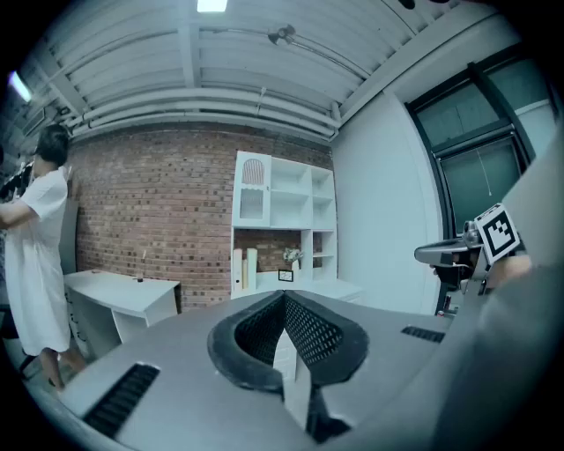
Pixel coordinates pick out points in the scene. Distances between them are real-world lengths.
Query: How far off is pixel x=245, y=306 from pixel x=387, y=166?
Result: Roughly 156.5 centimeters in a straight line.
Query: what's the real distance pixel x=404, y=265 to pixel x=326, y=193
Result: roughly 105.9 centimeters
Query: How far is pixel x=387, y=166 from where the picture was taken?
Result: It's roughly 106.8 centimeters from the lens.
